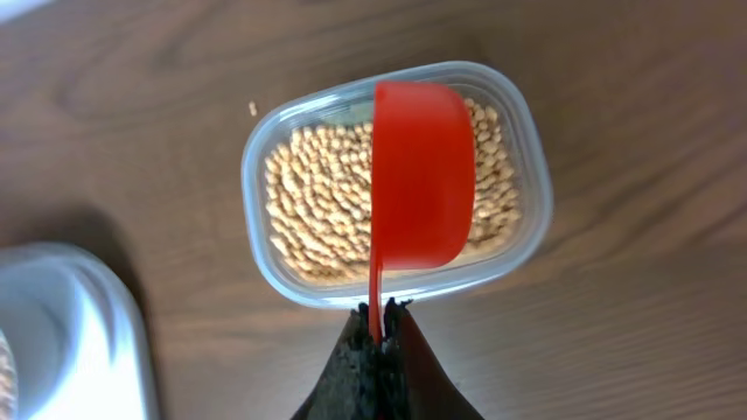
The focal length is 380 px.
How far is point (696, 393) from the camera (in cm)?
22.7
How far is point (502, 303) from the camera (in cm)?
25.2
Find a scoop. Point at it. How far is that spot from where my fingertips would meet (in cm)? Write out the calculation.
Where the fingertips would meet: pixel (369, 347), depth ≈ 9.5 cm
Scoop: pixel (424, 147), depth ≈ 10.2 cm
Ahead = object depth - fingertip depth = 10.2 - 9.5 = 0.7 cm
Right of the fingertips ≈ 1.5 cm
Down from the fingertips ≈ -5.1 cm
Distance = √(ahead² + right² + down²) = √(0.7² + 1.5² + (-5.1)²) = 5.4 cm
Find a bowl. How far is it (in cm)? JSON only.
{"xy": [341, 105], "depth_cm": 21.5}
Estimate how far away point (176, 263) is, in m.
0.296
